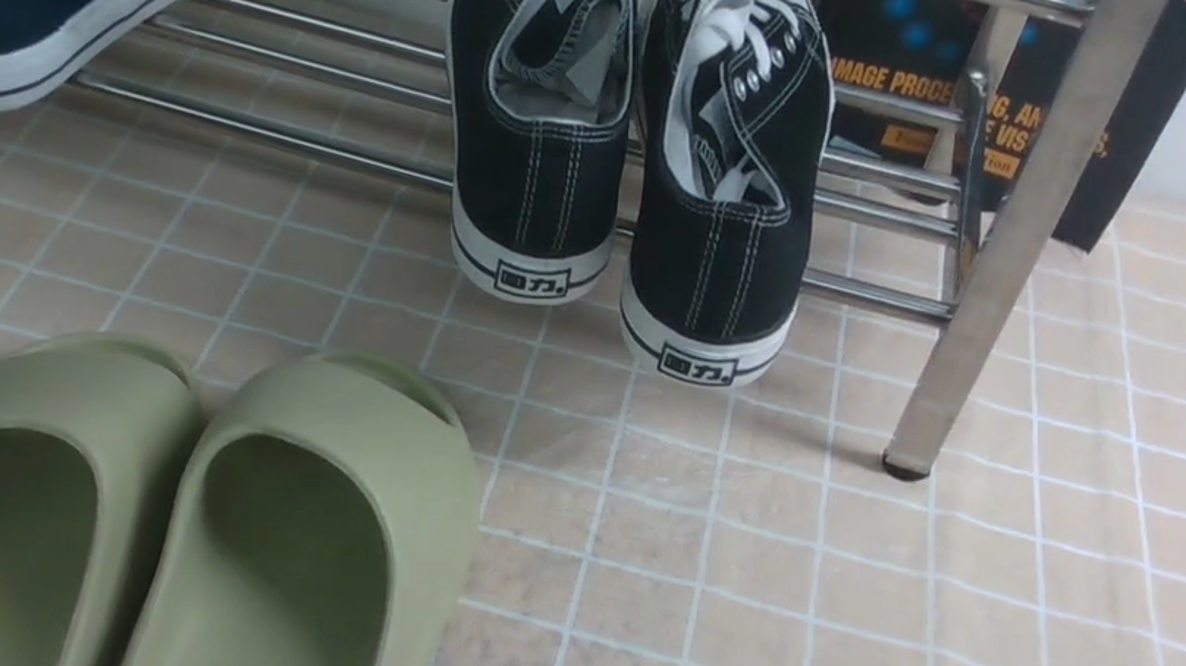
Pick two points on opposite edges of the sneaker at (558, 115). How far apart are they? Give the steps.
Actual span ≈ 6.8 cm
Edges: (454, 111), (629, 118)
Span in pixels = sqrt((629 - 454)^2 + (118 - 111)^2) = 175 px
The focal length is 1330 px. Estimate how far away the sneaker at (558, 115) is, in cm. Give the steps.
Depth = focal length * actual span / span in pixels = 1330 * 6.8 / 175 = 51.7 cm
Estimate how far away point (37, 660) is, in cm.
47.3
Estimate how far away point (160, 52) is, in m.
0.756
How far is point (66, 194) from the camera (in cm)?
66.7
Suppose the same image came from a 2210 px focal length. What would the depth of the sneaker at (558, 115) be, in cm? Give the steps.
Depth = focal length * actual span / span in pixels = 2210 * 6.8 / 175 = 85.9 cm
